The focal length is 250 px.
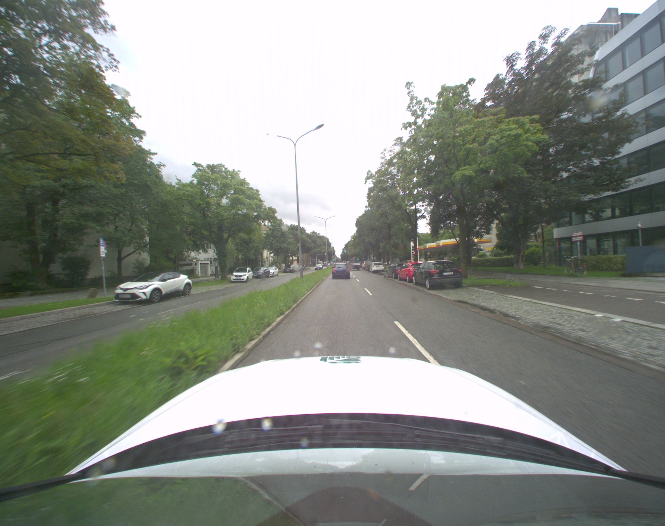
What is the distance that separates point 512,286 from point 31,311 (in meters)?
20.4

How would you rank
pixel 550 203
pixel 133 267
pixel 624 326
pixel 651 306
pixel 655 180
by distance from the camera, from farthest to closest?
pixel 133 267 > pixel 655 180 > pixel 550 203 > pixel 651 306 > pixel 624 326

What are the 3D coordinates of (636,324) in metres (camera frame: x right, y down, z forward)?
(6.52, 1.36, 5.43)

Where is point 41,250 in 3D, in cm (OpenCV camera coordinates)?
(-2073, -79, 1745)

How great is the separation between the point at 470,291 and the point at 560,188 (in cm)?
1122

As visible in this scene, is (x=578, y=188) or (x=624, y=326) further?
(x=578, y=188)

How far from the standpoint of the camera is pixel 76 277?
810 inches

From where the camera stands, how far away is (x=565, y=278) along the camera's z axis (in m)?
13.1

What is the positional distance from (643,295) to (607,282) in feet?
11.9

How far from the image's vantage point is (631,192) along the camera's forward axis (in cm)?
2151

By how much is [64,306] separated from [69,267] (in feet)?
44.0

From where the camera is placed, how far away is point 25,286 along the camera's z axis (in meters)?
16.9

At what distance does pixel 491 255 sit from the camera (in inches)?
1531

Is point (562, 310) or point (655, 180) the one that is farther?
point (655, 180)

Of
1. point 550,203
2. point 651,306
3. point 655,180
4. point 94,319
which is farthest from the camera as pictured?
point 655,180

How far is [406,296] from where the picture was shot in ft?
35.9

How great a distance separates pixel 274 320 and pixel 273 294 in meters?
1.44

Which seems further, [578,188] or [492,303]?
[578,188]

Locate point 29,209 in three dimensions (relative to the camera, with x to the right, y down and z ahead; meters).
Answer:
(-20.92, -3.48, 16.93)

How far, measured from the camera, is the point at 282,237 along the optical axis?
5204 centimetres

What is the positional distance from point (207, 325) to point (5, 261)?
26.1 metres

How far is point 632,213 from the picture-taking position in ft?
70.9

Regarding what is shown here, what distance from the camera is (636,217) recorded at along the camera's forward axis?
21.2m
